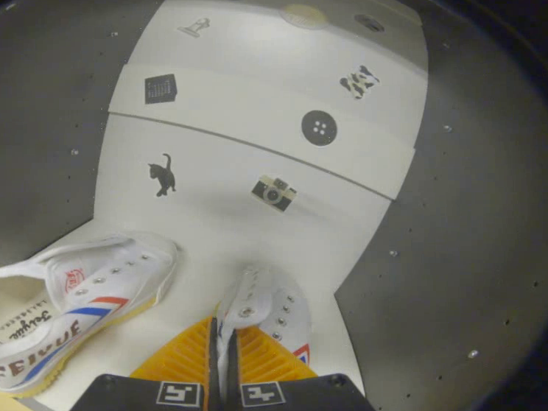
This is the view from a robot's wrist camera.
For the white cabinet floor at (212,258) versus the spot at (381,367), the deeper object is the white cabinet floor at (212,258).
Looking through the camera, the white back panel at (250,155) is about 24.5 cm away.
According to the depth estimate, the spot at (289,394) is 5.9 cm from the camera.
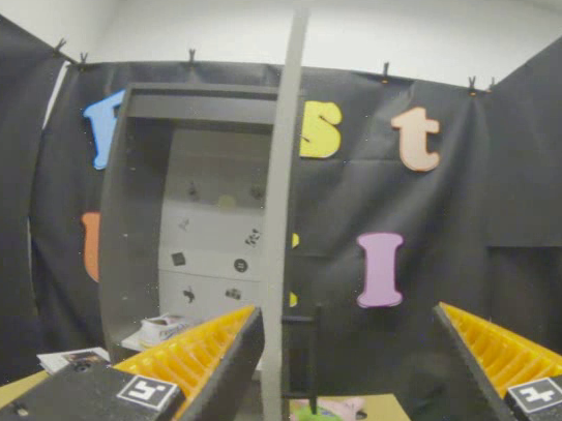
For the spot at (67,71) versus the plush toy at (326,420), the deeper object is the spot at (67,71).
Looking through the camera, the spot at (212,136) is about 96.0 cm away.
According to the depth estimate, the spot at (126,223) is 74.3 cm from the camera.
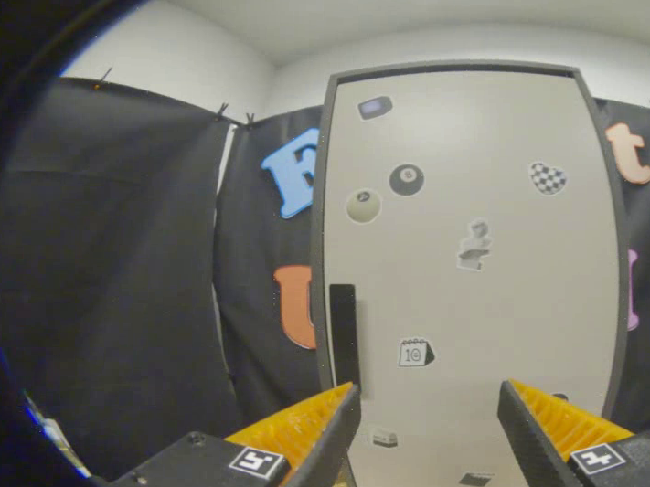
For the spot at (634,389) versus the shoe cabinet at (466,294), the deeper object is the spot at (634,389).
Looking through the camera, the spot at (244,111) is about 207.1 cm away.
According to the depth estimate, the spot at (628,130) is 59.4 cm from the camera.
